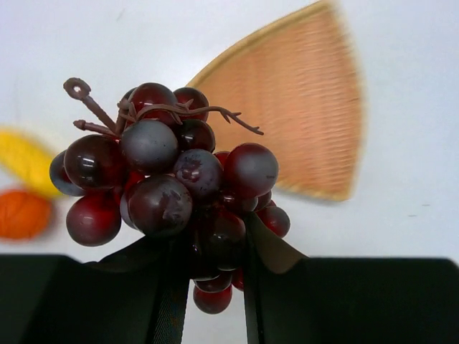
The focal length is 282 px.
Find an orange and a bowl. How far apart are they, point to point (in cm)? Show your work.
Orange: at (22, 213), depth ≈ 34.7 cm
Bowl: at (301, 108), depth ≈ 34.4 cm
Difference in the image plane ≈ 37.0 cm
Depth difference = 34.7 - 34.4 = 0.3 cm
Distance = √(difference in the image plane² + depth difference²) = √(37.0² + 0.3²) = 37.0 cm
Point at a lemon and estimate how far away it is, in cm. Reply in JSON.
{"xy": [27, 162], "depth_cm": 36.1}
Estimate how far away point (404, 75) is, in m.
0.355
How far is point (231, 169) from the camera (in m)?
0.109
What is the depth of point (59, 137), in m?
0.377
